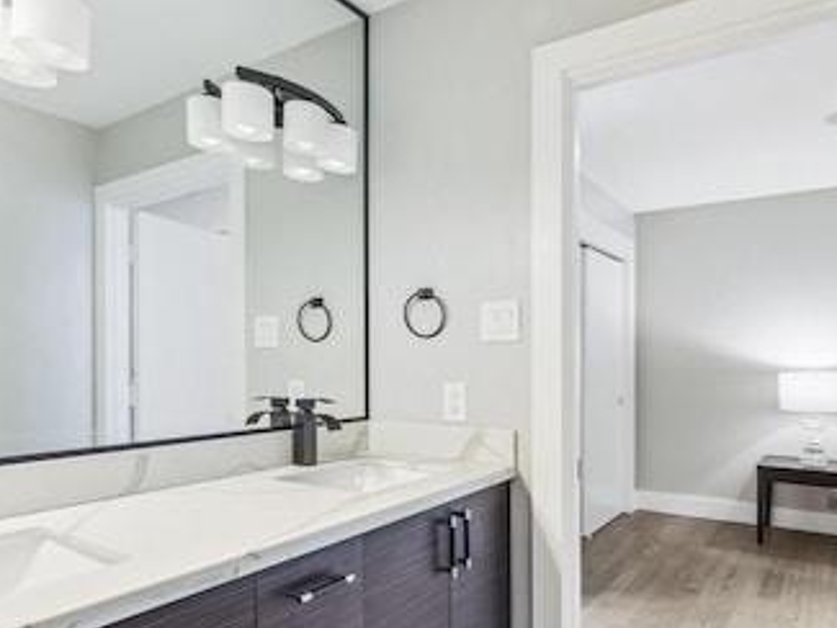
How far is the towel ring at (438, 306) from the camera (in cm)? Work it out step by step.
Edge pixels: (425, 286), (425, 341)
Actual size ~ 17.2 cm
Size in the image = 341 - 286 = 55 px
Focal length ~ 650 px
Distance = focal length * actual size / size in the image = 650 * 17.2 / 55 = 203.3 cm
